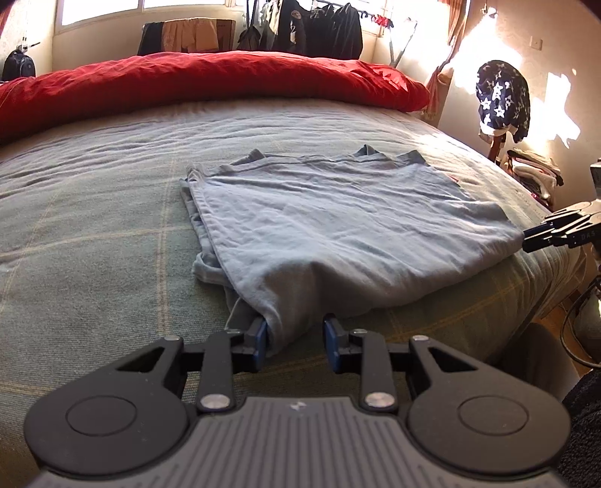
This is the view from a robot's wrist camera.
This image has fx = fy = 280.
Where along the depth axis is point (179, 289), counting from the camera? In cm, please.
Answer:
18.4 cm
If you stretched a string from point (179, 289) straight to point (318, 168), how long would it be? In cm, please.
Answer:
24.7 cm
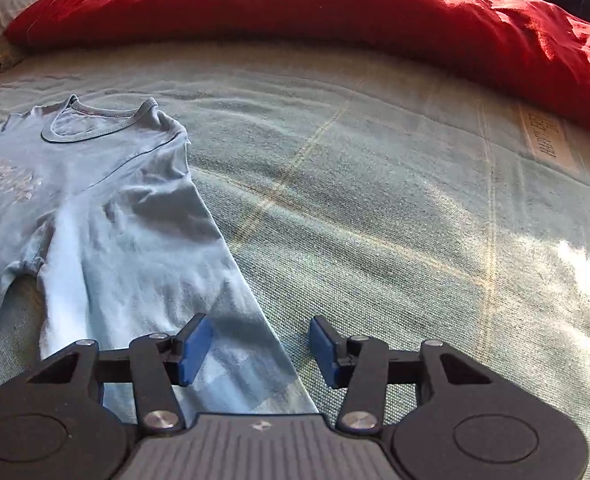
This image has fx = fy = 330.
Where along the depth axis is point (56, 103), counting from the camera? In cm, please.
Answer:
38.8 cm
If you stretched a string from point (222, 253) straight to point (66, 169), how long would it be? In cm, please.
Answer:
19.9 cm
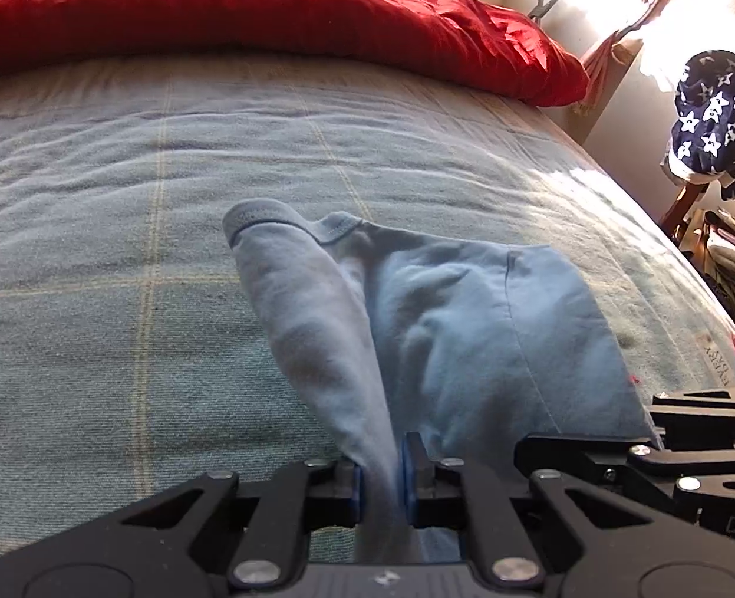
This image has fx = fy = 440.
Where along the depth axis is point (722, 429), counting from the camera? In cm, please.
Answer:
13.8 cm
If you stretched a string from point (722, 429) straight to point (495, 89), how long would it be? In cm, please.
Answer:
81.0 cm
